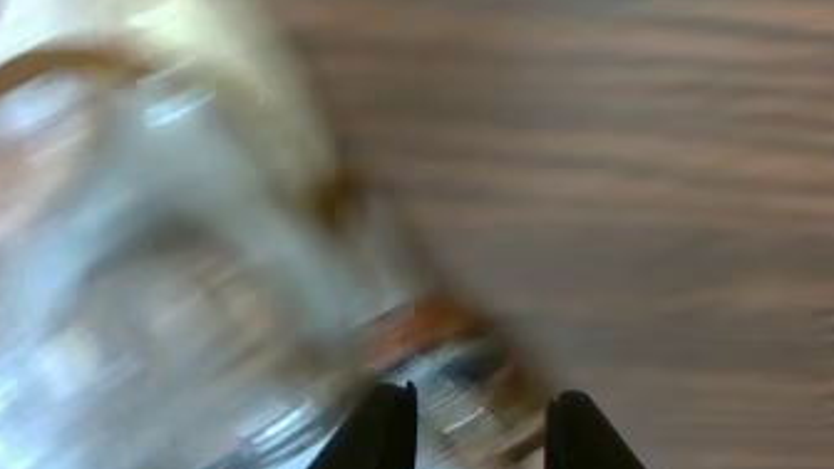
Left or right: where is the packet at x=65, y=289 relative to the jaws?
1: left 2: right
1
how far forward along the gripper's axis is the packet at x=65, y=289 relative to the finger tips
1: 78 millimeters 2: 26 millimeters 3: 45 millimeters 4: 15 millimeters
1
